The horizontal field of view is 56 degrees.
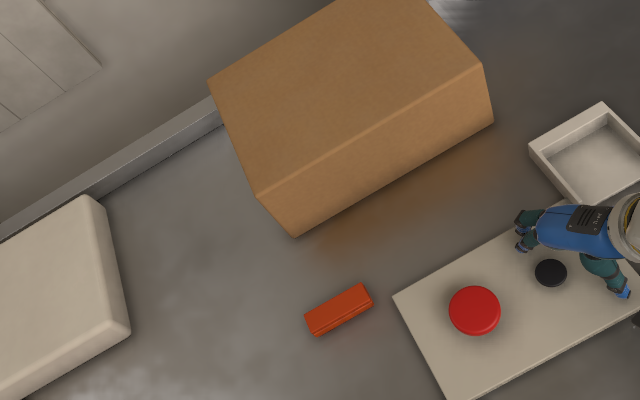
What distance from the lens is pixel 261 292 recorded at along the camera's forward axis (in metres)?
0.873

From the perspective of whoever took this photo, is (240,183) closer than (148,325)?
No

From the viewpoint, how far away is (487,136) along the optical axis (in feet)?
2.834

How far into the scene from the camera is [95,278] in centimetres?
92.1

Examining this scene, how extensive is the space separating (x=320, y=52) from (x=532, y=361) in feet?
1.653

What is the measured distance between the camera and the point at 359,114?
31.41 inches

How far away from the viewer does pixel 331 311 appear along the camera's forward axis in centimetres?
79.4

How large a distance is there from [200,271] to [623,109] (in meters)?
0.644

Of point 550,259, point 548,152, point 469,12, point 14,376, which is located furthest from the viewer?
point 469,12

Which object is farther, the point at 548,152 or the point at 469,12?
the point at 469,12

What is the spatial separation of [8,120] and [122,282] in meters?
0.962

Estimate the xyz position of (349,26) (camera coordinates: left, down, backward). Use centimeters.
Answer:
(-4.3, -25.4, -88.7)

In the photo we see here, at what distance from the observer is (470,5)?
0.998 m

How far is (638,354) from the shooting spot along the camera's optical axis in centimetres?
66.0

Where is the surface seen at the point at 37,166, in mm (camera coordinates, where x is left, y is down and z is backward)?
(906, -107, -1945)

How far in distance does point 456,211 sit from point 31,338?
25.68 inches

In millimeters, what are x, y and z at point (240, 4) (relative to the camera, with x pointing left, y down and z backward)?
(235, -578, -1791)

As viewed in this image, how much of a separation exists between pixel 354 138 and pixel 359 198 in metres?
0.125

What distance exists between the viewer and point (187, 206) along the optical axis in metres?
1.007

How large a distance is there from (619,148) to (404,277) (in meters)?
0.321

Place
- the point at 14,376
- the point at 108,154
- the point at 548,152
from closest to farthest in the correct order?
1. the point at 548,152
2. the point at 14,376
3. the point at 108,154

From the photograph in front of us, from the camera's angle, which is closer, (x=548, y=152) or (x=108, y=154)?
(x=548, y=152)

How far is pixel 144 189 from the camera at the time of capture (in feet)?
3.491
